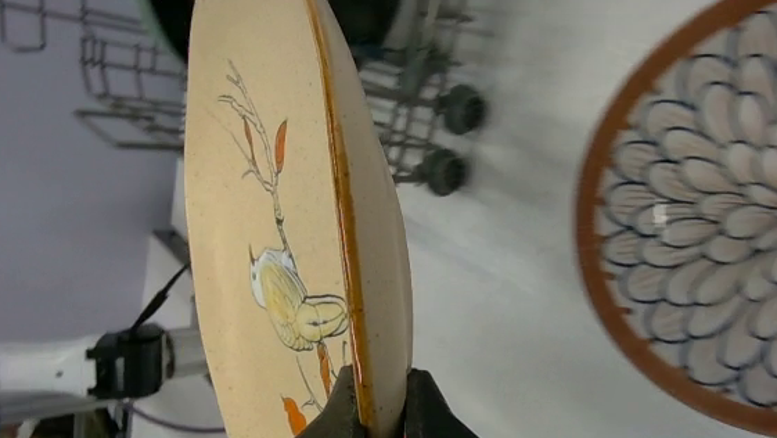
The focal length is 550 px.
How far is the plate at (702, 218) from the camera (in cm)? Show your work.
Physical size ≈ 19.1 cm
Edges: (701, 13), (701, 410)
Size in pixels = 410 - 13 = 397 px
Distance = focal length · physical size / size in pixels = 550 · 19.1 / 397 = 26.5 cm
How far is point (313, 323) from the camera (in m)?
0.179
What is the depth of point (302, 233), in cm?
17.7
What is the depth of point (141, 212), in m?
0.897
